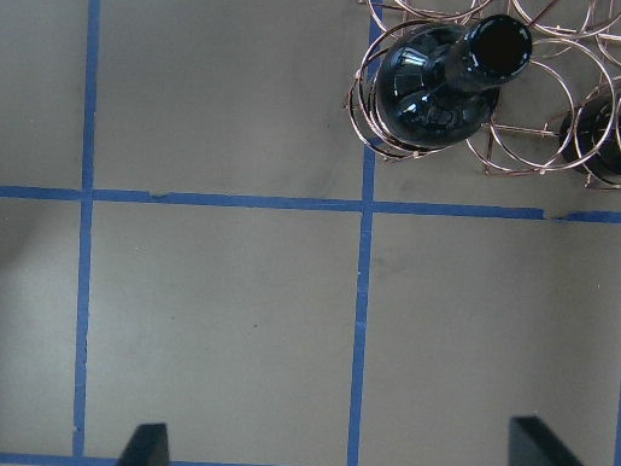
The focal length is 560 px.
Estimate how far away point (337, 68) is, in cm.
48.2
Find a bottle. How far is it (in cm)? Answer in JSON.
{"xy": [441, 75], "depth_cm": 28.6}
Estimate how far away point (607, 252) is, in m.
0.488
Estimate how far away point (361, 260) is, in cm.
48.9
